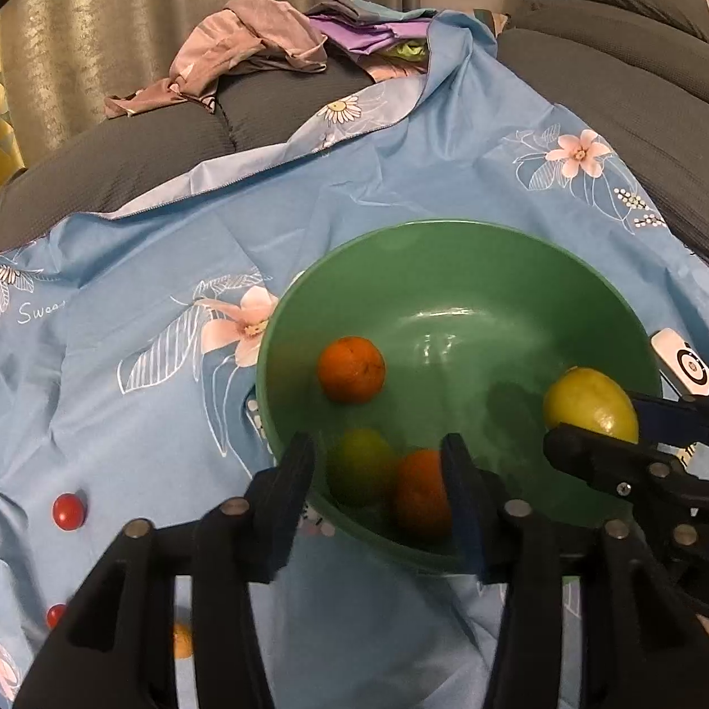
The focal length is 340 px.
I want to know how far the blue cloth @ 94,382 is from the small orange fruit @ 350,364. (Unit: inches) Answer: 8.5
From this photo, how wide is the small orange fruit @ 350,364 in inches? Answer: 1.6
